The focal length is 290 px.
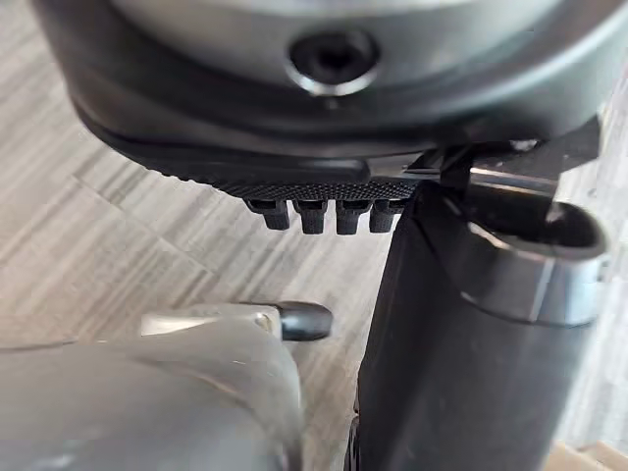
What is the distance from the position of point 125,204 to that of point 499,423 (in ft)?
2.259

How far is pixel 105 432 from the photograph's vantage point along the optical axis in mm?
103

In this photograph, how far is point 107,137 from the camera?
0.057m

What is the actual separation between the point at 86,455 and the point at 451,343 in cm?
11.8

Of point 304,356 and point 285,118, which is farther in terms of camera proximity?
point 304,356

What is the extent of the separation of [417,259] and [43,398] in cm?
15.9

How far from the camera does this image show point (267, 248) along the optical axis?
593 millimetres

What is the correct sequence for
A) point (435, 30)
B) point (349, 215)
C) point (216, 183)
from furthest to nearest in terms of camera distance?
point (349, 215), point (216, 183), point (435, 30)

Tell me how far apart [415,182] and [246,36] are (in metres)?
0.042

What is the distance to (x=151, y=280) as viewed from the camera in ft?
1.819

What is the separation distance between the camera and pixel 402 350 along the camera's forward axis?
5.3 cm

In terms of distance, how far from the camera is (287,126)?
0.048m

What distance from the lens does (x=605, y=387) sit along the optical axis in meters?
0.626

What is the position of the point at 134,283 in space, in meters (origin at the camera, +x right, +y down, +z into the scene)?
(-0.361, 0.059, 0.550)

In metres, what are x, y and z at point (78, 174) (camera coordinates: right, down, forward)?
(-0.490, -0.152, 0.572)

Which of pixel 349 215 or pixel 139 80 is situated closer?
pixel 139 80

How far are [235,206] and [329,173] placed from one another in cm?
57.3

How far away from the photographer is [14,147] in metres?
0.561

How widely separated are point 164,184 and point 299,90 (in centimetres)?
64.4

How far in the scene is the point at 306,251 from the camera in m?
0.602

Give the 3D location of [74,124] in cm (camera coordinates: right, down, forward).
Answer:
(-51.1, -25.8, 58.4)

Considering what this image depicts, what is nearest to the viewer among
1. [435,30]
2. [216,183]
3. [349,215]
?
[435,30]

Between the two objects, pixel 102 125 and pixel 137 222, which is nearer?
pixel 102 125
